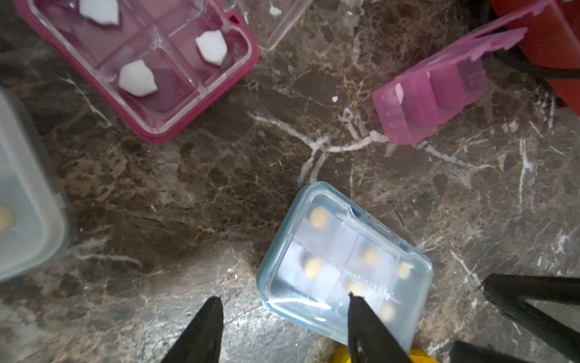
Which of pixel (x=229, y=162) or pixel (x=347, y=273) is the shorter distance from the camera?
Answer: pixel (x=229, y=162)
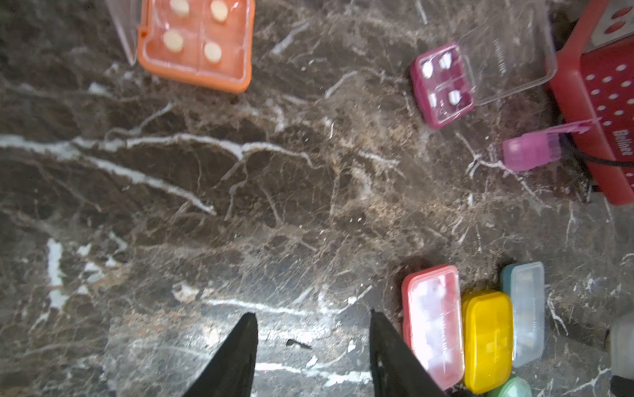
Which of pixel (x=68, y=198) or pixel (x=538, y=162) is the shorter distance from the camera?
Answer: pixel (x=68, y=198)
